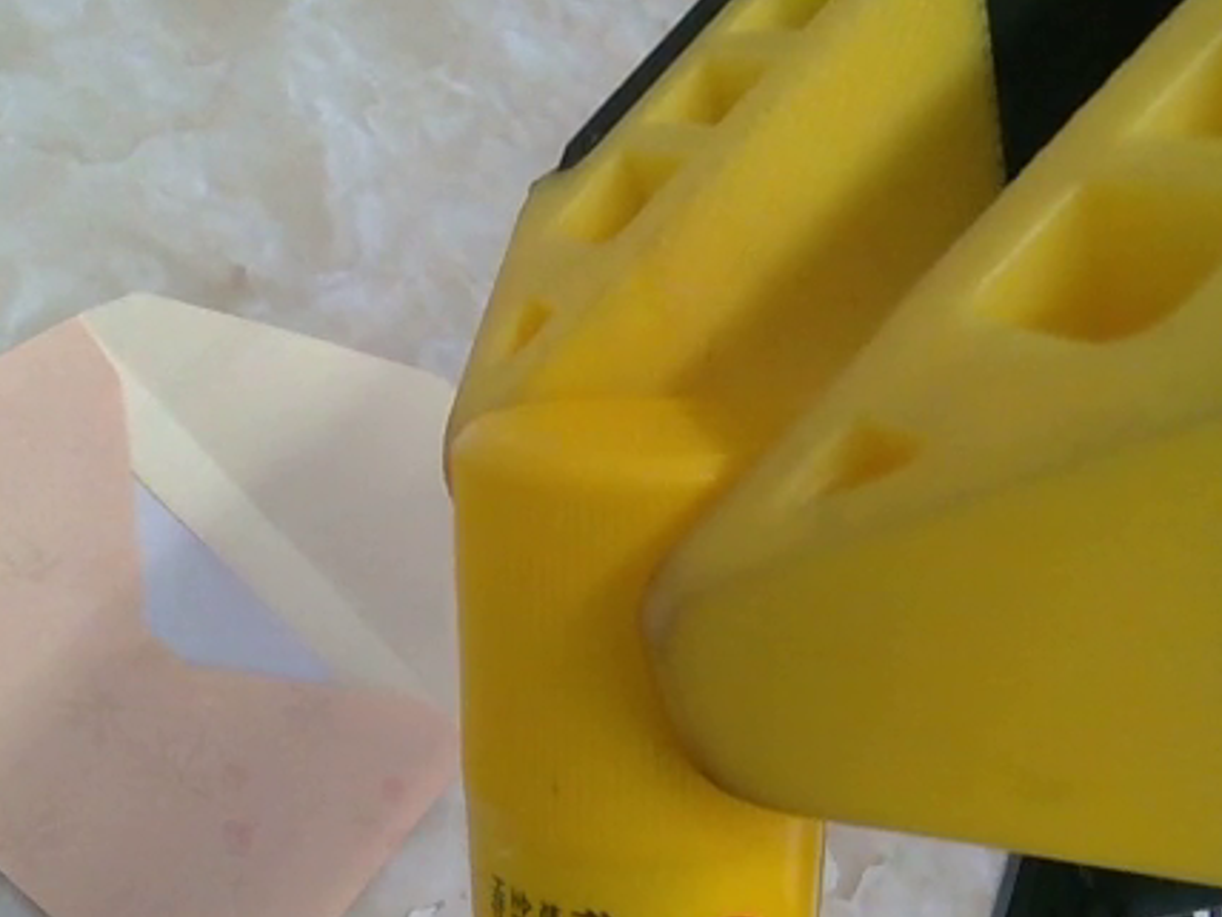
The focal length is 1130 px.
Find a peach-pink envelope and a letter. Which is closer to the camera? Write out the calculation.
Peach-pink envelope: pixel (55, 678), depth ≈ 26.3 cm
Letter: pixel (212, 592), depth ≈ 29.5 cm
Depths: 26.3 < 29.5
Answer: peach-pink envelope
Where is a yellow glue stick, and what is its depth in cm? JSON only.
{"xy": [626, 849], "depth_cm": 6.9}
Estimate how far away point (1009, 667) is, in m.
0.053
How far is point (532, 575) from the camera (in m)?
0.065
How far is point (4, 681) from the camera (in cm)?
25.6
